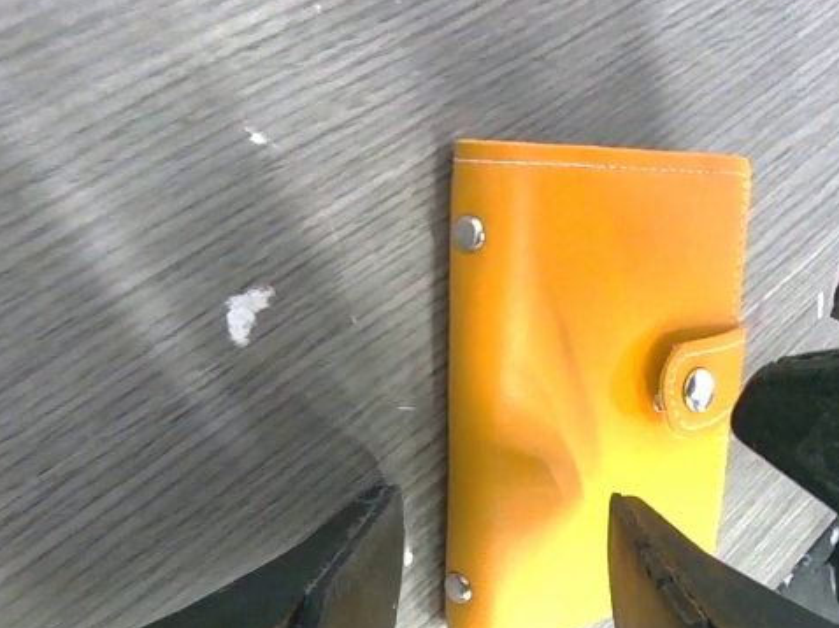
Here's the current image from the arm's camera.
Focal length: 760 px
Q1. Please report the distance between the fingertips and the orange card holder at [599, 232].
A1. 2.2 in.

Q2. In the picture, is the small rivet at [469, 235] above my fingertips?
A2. Yes.

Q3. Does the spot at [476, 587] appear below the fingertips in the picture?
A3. Yes.

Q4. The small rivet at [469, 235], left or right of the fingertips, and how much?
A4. Left 0.2 in.

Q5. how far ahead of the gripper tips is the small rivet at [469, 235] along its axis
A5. 1.2 in.

